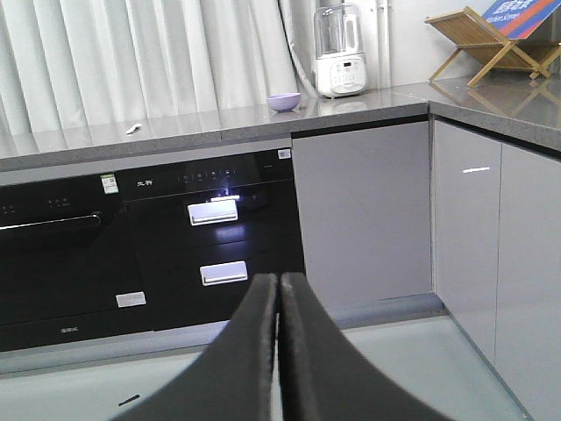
Q: Does the photo show a bowl?
A: yep
Q: Do you have the white blender in sight?
A: yep
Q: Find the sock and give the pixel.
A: not in this picture
Q: Point to a wooden rack, then give the depth in metres.
A: (486, 45), 1.6 m
Q: the depth at the point at (354, 20) in metres? No need to be exact.
A: 1.8
Q: So how far away from us is the point at (64, 49) in this picture in metres? No need to be exact.
A: 1.9
